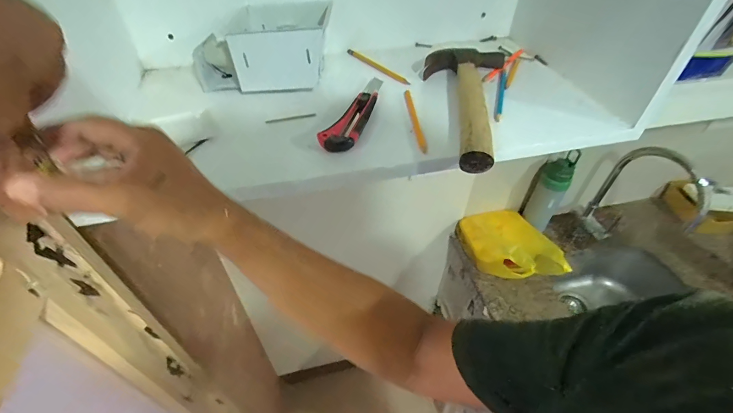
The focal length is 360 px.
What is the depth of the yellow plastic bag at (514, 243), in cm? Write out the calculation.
Edge pixels: (457, 224), (572, 270)
Physical size across the line of sight ≈ 35.2 cm
Size in the image = sqrt((572 - 457)^2 + (270 - 224)^2) = 124 px
Depth = focal length * physical size / size in the image = 360 * 35.2 / 124 = 102.2 cm
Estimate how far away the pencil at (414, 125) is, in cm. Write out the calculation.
Edge pixels: (405, 91), (425, 154)
Physical size across the line of sight ≈ 9.0 cm
Size in the image = sqrt((425 - 405)^2 + (154 - 91)^2) = 66 px
Depth = focal length * physical size / size in the image = 360 * 9.0 / 66 = 49.1 cm
